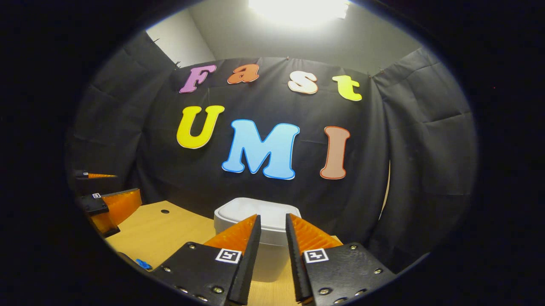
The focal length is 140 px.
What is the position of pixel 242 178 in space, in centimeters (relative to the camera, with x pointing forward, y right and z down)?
(49.6, -11.9, 9.4)

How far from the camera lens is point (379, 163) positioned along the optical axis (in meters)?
0.488

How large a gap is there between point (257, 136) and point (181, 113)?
435 millimetres

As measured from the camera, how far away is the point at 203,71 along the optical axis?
0.545 m

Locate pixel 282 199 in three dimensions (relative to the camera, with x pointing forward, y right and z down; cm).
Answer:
(49.4, 3.0, 18.5)

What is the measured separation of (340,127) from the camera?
492 mm

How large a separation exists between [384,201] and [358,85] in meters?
0.666

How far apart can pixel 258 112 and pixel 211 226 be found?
1.868 feet

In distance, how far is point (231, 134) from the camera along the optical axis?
50.8cm

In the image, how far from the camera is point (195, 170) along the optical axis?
514 millimetres

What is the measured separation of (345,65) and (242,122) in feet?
2.254

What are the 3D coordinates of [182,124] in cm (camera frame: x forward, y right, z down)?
(51.8, -43.6, -17.5)

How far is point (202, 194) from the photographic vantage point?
51.7cm

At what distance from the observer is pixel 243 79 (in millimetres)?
528

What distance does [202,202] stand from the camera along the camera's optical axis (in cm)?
51.9

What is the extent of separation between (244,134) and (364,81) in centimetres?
70.4

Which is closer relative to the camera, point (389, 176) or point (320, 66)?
point (389, 176)

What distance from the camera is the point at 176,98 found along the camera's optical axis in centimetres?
53.1

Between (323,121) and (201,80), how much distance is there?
2.163ft
